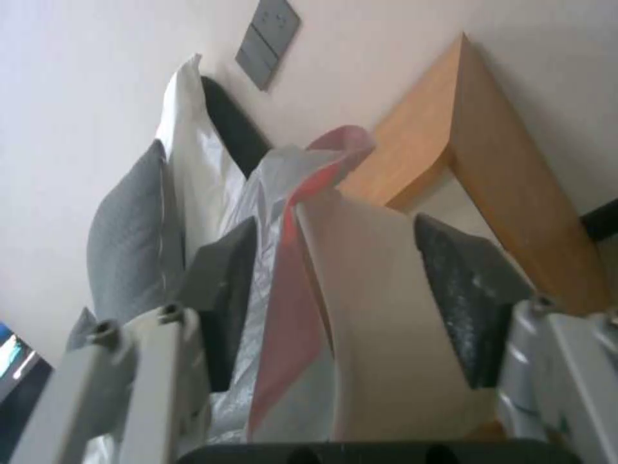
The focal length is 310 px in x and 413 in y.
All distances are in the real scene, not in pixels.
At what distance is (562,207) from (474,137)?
310mm

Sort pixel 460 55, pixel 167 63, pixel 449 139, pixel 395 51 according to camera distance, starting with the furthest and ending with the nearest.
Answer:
pixel 167 63
pixel 395 51
pixel 460 55
pixel 449 139

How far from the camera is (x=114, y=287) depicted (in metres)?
0.470

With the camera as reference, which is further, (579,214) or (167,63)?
(167,63)

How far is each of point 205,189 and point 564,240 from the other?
2.026 feet

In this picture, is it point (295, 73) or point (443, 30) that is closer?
point (443, 30)

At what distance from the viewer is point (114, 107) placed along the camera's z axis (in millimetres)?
975

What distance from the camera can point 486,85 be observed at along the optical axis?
53.2cm

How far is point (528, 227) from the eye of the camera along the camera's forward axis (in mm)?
419

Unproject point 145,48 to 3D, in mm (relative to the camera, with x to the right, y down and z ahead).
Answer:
(-449, -372, 843)

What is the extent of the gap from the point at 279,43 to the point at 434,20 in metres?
0.335

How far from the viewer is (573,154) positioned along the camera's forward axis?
23.31 inches

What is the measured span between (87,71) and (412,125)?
3.241 feet

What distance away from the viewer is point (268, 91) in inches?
31.05

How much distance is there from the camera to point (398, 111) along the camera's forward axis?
0.620m

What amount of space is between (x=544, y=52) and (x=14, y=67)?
1.537m

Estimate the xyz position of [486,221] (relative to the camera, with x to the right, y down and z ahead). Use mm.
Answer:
(211, -8, 371)

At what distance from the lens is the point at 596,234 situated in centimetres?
63.0

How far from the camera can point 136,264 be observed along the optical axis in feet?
1.565

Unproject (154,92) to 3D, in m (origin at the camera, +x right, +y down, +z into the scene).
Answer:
(-0.449, -0.300, 0.898)

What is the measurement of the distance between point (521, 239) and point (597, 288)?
0.954ft

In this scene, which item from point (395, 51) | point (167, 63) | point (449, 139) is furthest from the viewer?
point (167, 63)
